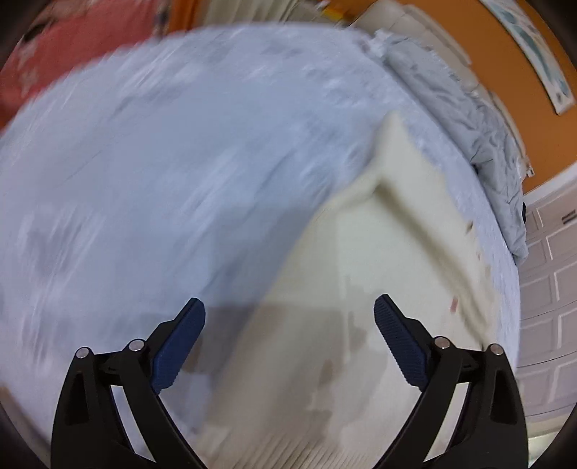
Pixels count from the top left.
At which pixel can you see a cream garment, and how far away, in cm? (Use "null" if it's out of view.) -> (379, 260), 21.5 centimeters
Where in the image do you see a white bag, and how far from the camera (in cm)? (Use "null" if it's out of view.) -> null
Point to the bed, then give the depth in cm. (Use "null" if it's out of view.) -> (180, 152), 16.1 centimeters
